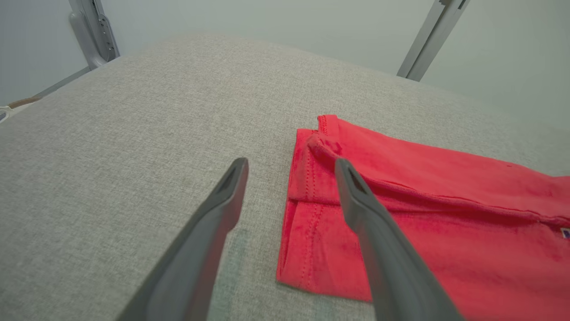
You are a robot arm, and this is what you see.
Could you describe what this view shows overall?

A piece of red fabric lies on a grey, textured surface, with part of it running out of view on the right. Two dark gripper fingers reach in from the bottom of the picture. Pale walls and some metal-looking parts can be seen in the background.

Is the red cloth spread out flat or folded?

Partly folded over

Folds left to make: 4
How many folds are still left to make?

There are 4 folds left to make.

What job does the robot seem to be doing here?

Folding a piece of clothing

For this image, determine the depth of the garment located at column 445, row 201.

153 mm

